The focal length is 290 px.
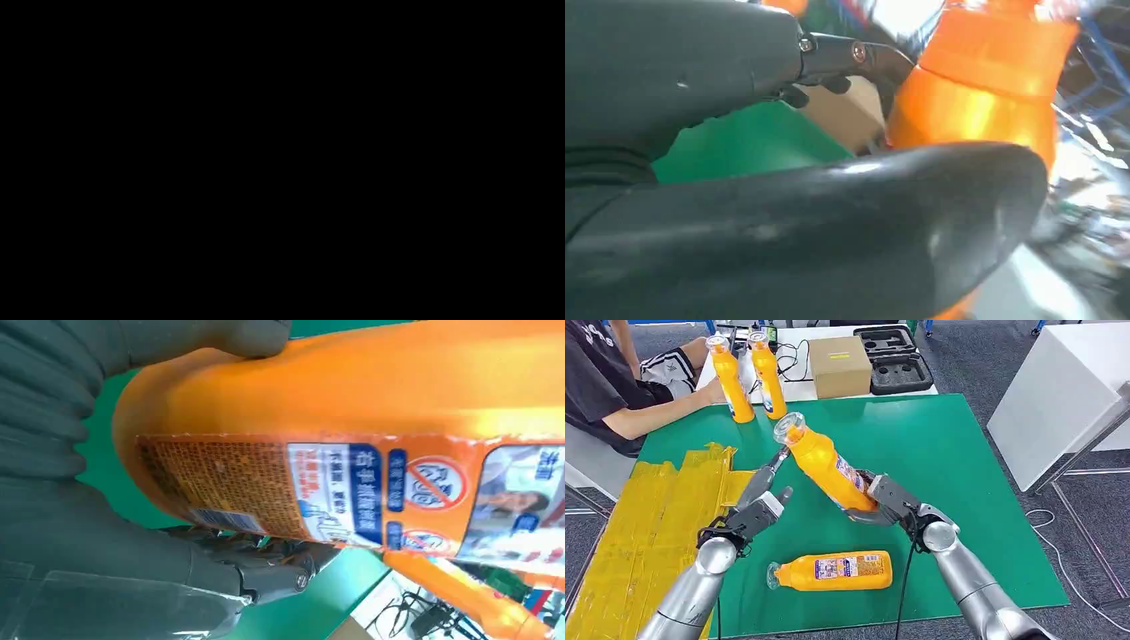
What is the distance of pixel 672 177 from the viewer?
38.1 centimetres

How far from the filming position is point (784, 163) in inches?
21.94

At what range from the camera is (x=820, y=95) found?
0.71 metres

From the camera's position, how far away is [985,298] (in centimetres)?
126.9
